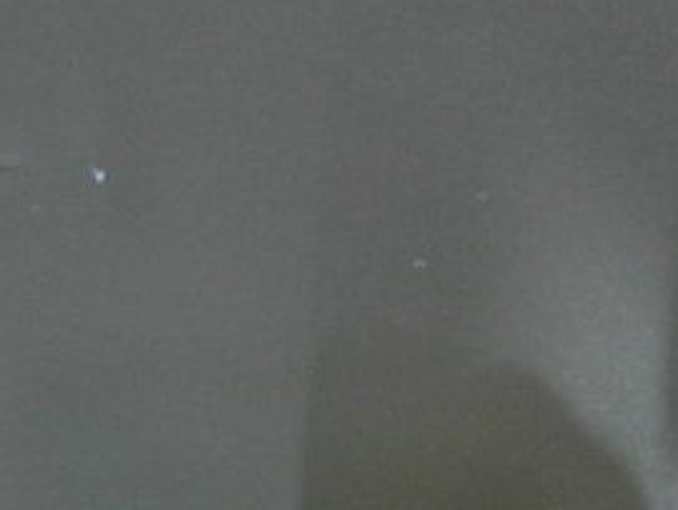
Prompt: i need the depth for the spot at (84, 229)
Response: 19.5 cm.

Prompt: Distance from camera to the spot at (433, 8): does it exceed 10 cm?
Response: Yes.

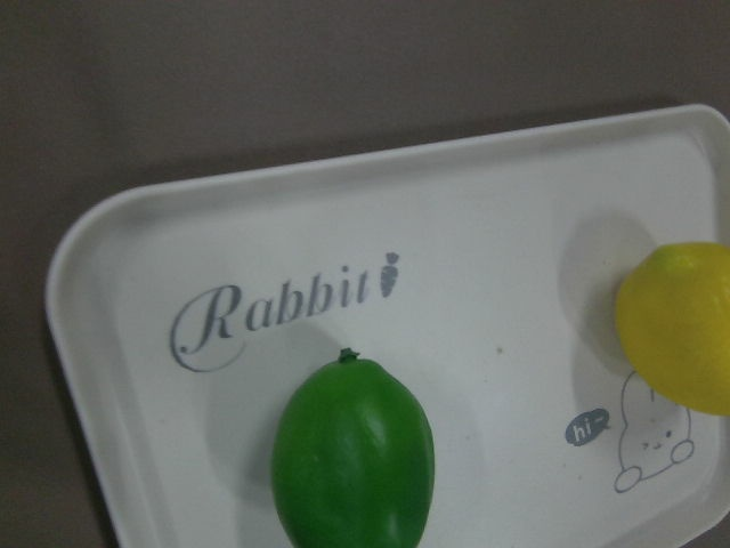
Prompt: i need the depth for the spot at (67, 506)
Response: 17.0 cm.

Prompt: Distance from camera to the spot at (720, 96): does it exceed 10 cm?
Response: Yes.

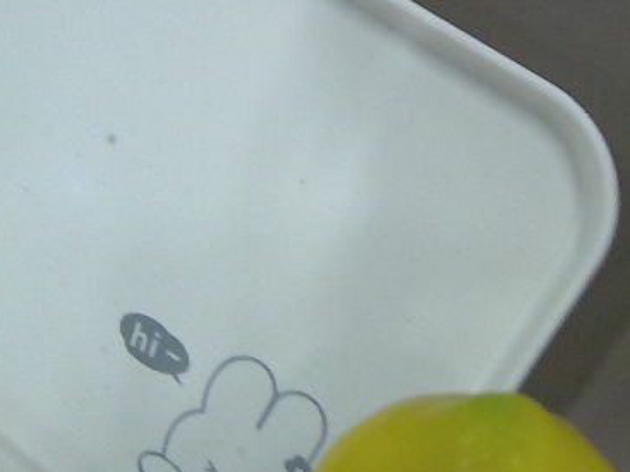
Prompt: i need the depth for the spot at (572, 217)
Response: 21.5 cm.

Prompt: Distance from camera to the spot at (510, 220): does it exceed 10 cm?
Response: Yes.

